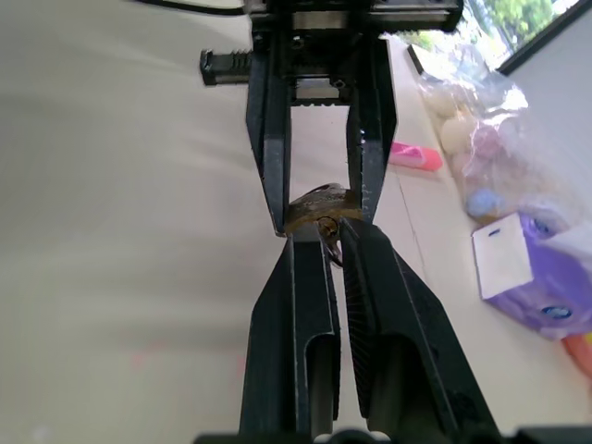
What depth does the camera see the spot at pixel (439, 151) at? 51.2cm
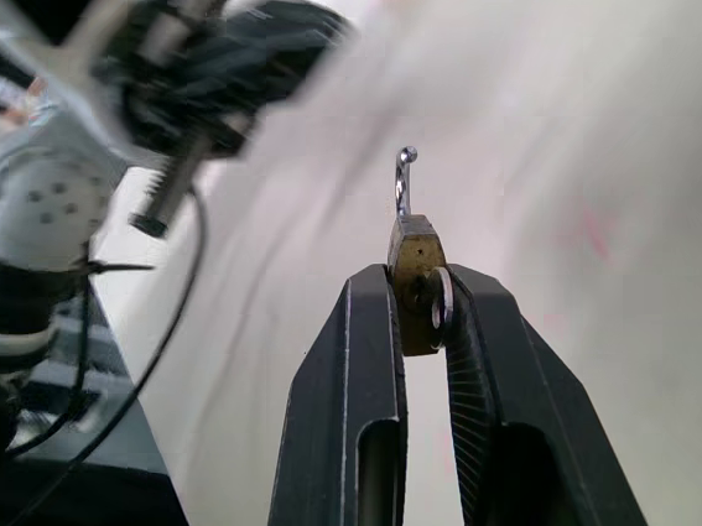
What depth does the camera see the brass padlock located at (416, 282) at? 9.2cm
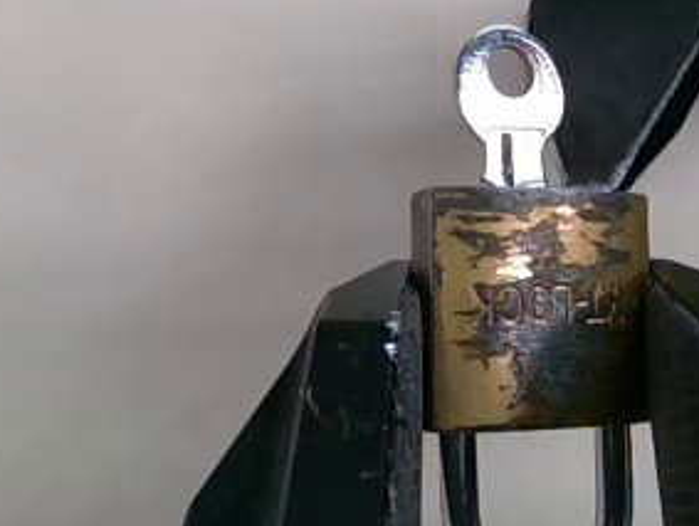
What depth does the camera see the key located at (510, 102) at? 10.7cm
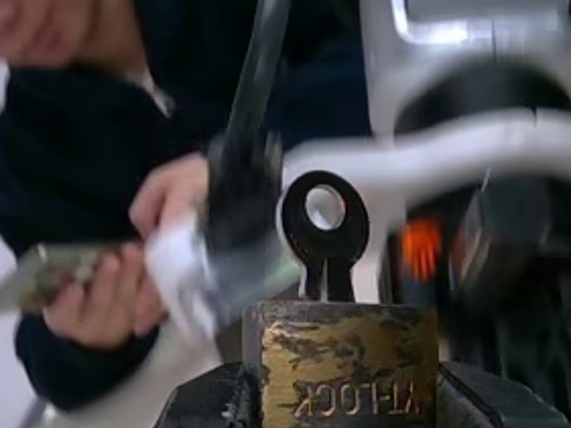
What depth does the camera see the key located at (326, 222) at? 13.8cm
